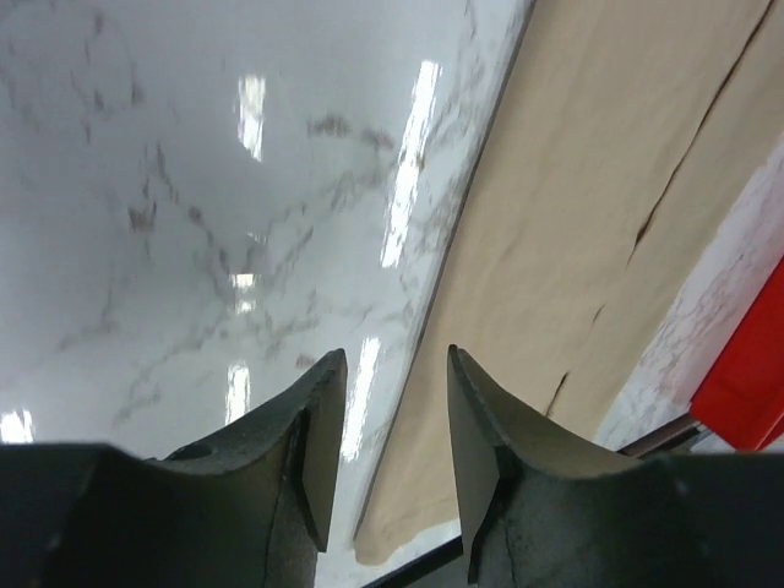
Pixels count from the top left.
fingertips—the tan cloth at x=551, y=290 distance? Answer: 14.4 cm.
